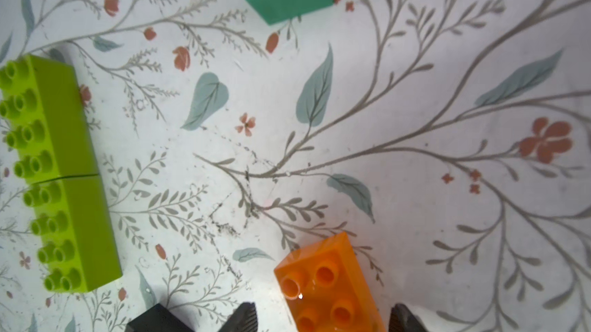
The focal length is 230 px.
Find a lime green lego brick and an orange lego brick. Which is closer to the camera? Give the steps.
Lime green lego brick: pixel (76, 252), depth ≈ 13.7 cm
Orange lego brick: pixel (319, 276), depth ≈ 9.0 cm
Depths: 9.0 < 13.7
Answer: orange lego brick
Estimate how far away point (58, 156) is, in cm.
13.3
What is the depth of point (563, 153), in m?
0.09
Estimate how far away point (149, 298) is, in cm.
15.2
